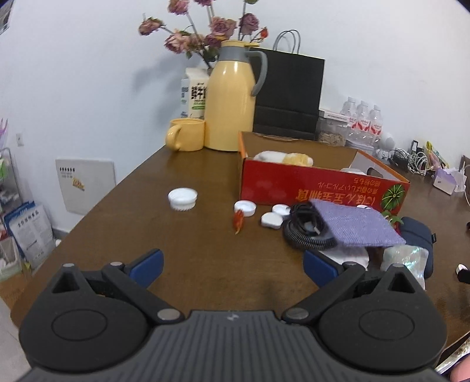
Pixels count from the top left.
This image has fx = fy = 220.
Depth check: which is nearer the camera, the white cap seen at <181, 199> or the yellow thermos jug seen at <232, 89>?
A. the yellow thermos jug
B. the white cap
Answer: B. the white cap
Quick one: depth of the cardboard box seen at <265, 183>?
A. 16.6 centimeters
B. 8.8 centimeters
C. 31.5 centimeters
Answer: C. 31.5 centimeters
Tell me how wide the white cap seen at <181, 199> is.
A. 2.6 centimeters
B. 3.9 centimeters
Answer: B. 3.9 centimeters
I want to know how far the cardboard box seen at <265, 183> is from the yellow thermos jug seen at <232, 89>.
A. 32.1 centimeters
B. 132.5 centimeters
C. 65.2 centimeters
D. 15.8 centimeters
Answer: A. 32.1 centimeters
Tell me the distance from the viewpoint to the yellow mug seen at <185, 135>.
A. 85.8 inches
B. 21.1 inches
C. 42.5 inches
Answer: B. 21.1 inches
